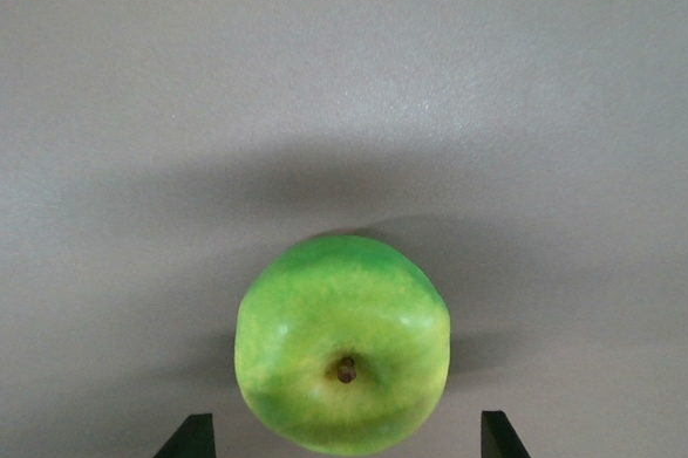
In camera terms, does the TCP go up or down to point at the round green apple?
up
